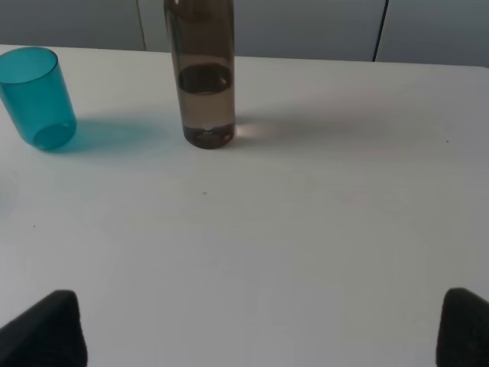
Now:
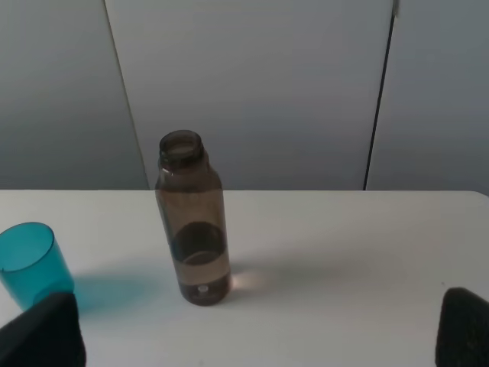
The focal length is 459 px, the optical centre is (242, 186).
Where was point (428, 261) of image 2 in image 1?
[433, 120]
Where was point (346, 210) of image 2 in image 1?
[354, 76]
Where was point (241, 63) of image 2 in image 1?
out of view
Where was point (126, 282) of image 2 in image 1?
[128, 127]
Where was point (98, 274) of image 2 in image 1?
[100, 119]
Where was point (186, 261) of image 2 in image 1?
[192, 91]
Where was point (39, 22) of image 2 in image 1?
out of view
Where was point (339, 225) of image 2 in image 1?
[346, 88]
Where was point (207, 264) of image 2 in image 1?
[213, 96]
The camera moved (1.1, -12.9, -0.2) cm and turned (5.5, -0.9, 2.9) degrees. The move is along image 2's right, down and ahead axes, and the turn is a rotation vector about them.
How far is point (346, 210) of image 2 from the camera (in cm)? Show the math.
Same point in image 1: (354, 76)
Lens distortion: small
Without the rotation = (354, 76) rotated by (-5.5, 0.9, -2.9) degrees = (355, 116)
Parallax in y = 116 - 210 = -94 px
Pixels from centre = 116 - 186 = -70 px
Depth = (focal length * move down - pixels from centre * move ahead) / parallax = (459 * (-12.9) - (-70) * (-0.2)) / (-94) = (-5921.1 - 14) / (-94) = -5935.1 / (-94) = 63.1 cm
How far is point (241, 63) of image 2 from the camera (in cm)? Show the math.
Same point in image 1: out of view, so can't triangulate
Estimated depth ≈ 69.9 cm
